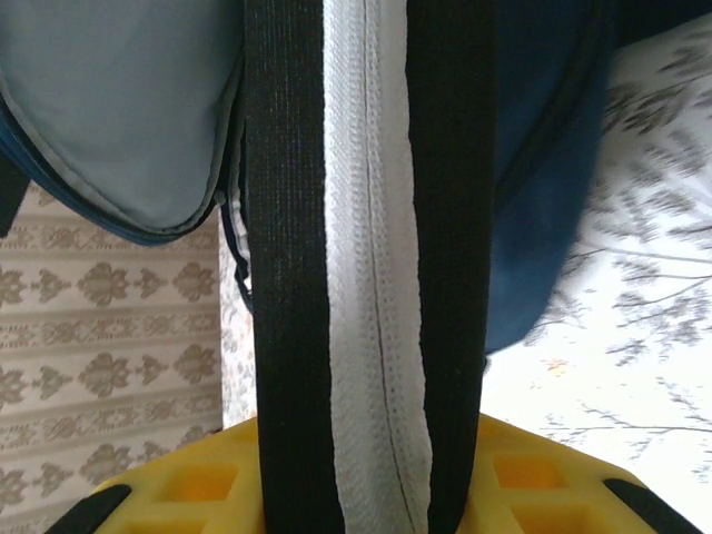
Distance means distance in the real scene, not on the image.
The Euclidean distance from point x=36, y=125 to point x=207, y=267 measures 616 millimeters.
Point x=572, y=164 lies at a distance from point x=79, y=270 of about 687 millimeters.
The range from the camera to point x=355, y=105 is 56 millimeters.
